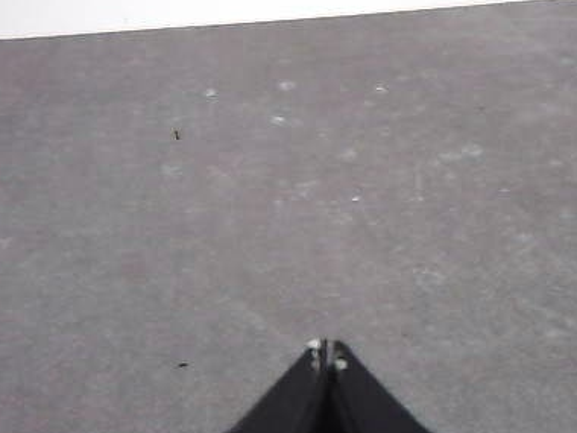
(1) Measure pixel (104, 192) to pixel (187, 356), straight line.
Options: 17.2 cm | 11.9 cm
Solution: 17.2 cm
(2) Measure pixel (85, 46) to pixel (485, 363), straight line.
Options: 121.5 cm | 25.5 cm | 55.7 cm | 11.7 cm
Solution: 55.7 cm
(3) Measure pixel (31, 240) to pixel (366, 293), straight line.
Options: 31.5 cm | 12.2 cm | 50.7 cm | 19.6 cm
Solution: 19.6 cm
